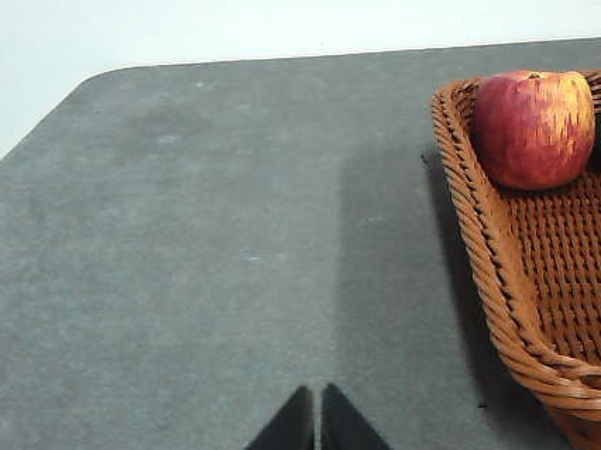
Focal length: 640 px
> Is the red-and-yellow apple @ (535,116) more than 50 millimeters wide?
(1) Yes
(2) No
1
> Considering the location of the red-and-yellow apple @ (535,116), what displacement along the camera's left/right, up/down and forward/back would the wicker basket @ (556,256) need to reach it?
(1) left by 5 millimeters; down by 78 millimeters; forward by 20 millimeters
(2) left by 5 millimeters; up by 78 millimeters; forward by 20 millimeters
2
